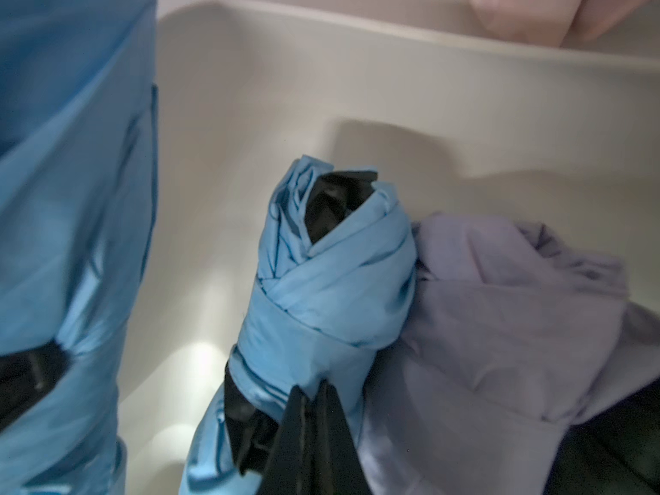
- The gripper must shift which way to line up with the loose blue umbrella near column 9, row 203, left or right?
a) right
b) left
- b
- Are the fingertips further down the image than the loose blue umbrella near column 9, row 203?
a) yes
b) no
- a
